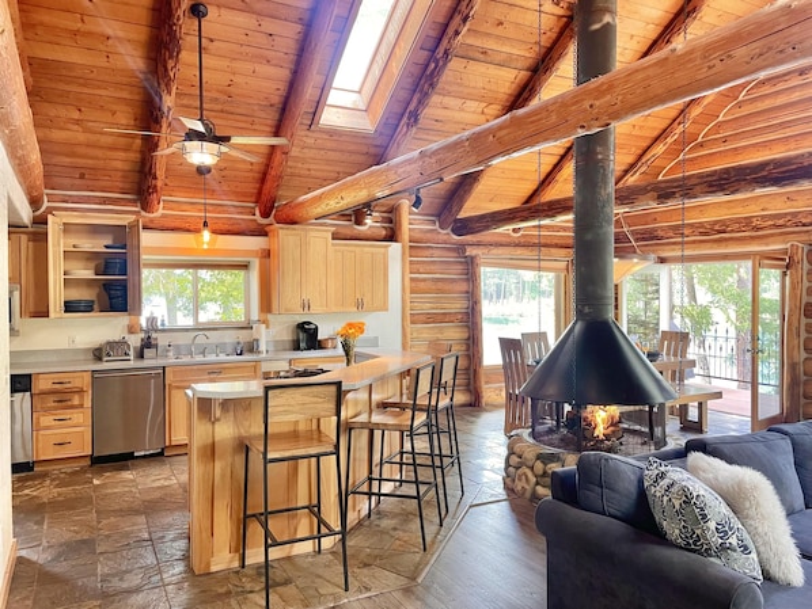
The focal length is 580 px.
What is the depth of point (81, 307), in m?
6.012
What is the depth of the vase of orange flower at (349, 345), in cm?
507.0
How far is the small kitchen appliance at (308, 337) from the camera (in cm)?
719.9
